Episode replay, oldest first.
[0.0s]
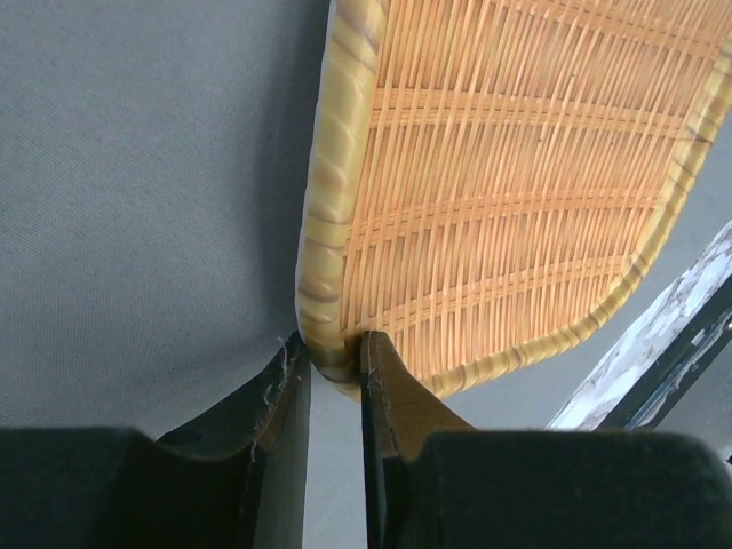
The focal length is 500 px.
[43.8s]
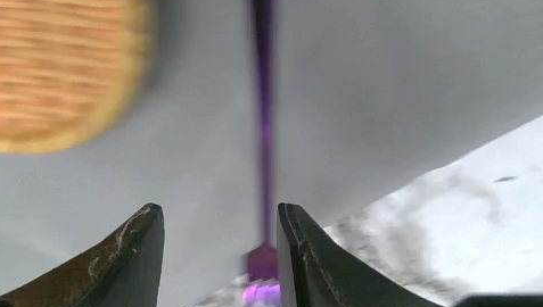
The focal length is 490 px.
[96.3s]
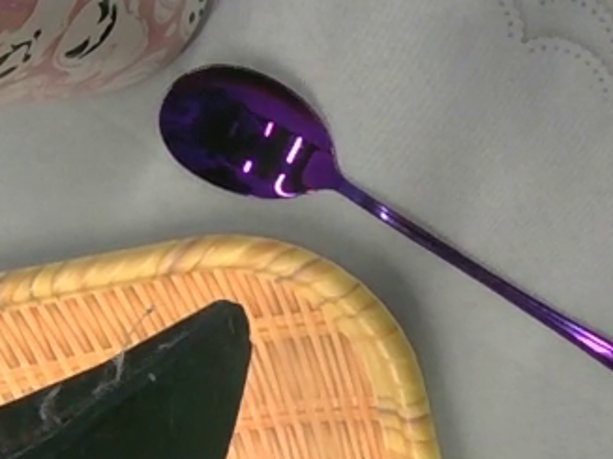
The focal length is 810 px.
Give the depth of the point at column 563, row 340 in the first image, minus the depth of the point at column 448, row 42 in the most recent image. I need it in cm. -3.4 cm
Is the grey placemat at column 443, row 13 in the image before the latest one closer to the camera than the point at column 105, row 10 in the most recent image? Yes
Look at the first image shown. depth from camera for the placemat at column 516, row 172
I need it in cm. Approximately 17.0 cm
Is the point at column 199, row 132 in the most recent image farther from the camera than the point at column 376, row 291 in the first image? Yes
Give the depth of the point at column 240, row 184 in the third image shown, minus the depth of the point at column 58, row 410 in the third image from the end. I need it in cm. 14.3 cm
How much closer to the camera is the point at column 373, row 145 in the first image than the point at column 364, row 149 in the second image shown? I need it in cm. 6.8 cm
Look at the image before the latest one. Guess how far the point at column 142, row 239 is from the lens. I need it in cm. Approximately 11.5 cm
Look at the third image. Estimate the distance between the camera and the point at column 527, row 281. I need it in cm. Approximately 26.6 cm
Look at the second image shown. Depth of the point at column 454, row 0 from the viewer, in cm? Approximately 15.7 cm
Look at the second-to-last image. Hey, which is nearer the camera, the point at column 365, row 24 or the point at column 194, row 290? The point at column 365, row 24
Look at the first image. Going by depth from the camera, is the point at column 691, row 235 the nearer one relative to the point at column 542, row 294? No
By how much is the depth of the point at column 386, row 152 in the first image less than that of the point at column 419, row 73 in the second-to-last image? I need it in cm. 3.9 cm
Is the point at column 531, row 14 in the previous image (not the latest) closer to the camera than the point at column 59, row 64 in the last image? Yes
